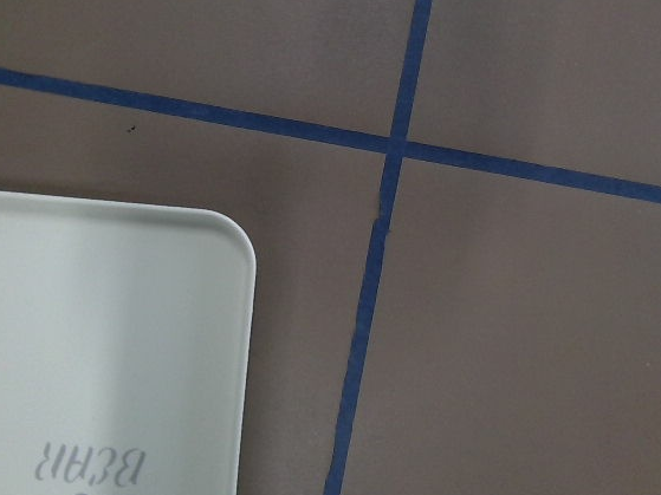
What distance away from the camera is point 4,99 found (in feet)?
1.078

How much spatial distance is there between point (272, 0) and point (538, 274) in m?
0.232

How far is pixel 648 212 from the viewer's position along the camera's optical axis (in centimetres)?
33.4

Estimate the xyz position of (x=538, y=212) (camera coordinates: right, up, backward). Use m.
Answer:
(0.127, 0.022, -0.333)

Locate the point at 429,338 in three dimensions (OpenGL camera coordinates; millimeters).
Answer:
(61, -56, -334)

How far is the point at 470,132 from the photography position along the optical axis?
1.089 ft

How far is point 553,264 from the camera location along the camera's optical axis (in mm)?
334

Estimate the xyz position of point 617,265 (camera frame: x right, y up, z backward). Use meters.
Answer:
(0.176, -0.011, -0.335)

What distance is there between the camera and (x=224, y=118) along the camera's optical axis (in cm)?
33.0

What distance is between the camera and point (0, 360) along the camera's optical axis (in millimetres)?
331

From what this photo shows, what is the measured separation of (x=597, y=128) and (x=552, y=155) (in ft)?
0.105

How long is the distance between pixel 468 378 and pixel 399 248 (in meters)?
0.091

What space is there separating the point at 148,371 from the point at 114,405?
0.030 m

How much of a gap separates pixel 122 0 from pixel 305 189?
6.23 inches

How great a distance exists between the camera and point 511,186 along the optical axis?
0.333 metres

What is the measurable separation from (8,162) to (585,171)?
35.0 cm

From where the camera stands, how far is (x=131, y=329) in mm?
331

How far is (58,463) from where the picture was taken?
0.332 metres
